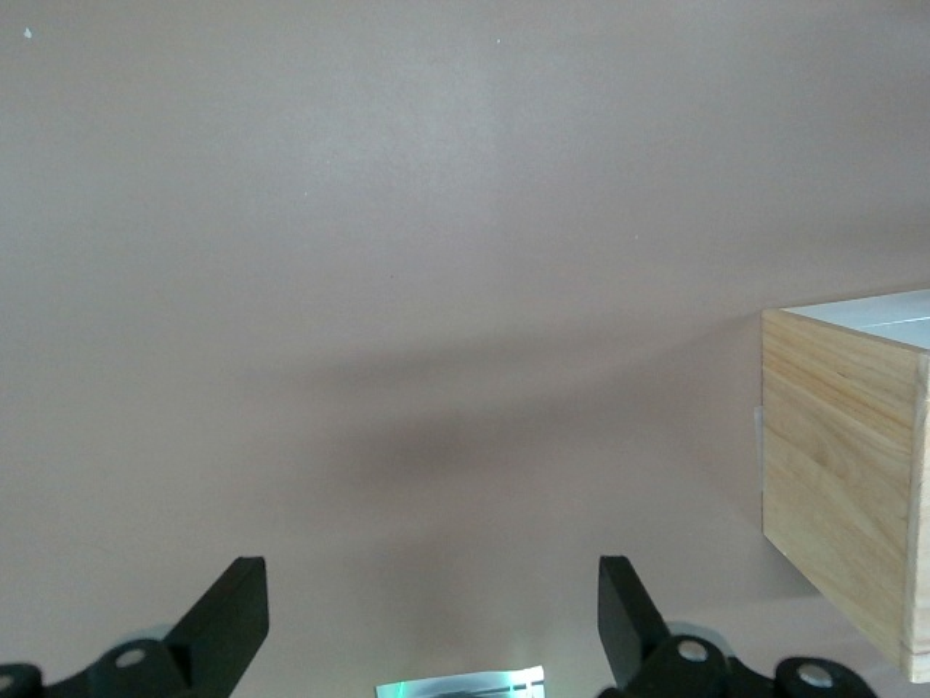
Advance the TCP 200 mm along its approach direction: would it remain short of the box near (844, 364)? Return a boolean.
true

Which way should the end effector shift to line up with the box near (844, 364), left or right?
right

